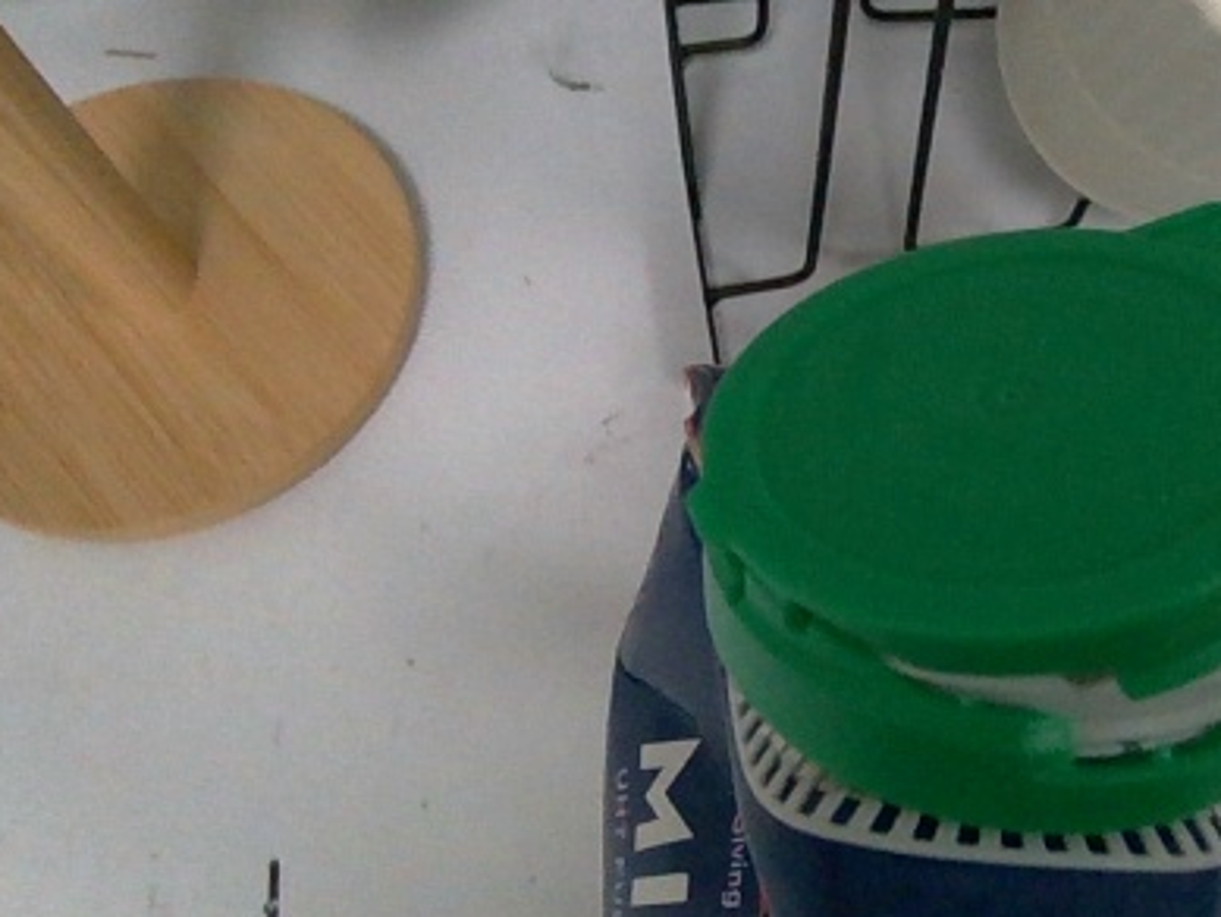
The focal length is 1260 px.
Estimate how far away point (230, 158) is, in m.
0.313
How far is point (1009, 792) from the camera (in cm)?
5.7
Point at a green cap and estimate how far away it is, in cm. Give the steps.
Pixel: (1056, 450)
Edge pixels: (902, 801), (1146, 226)
Apparent size = sqrt((1146 - 902)**2 + (801 - 226)**2) = 625 px
True size ~ 3.3 cm
Distance from the camera = focal length * true size / apparent size = 1260 * 3.3 / 625 = 6.7 cm
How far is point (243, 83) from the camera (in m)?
0.323
